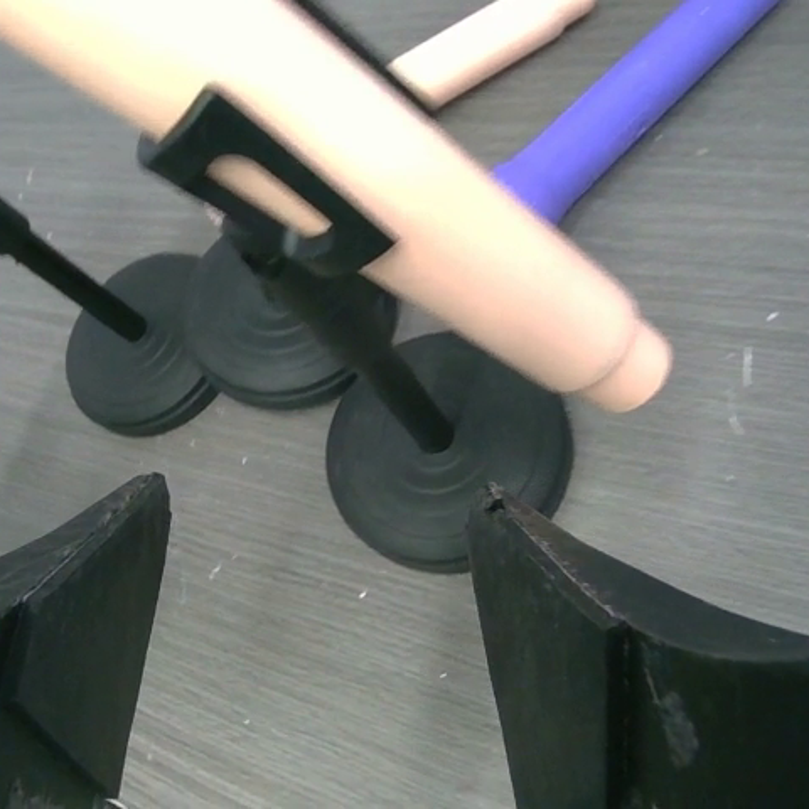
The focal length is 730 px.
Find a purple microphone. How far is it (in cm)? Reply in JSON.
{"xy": [583, 142], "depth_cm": 32.6}
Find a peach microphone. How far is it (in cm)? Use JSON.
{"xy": [479, 265], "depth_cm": 14.7}
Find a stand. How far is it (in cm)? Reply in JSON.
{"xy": [142, 391], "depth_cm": 39.4}
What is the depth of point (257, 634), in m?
0.340
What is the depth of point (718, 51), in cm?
33.6
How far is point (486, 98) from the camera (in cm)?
39.7
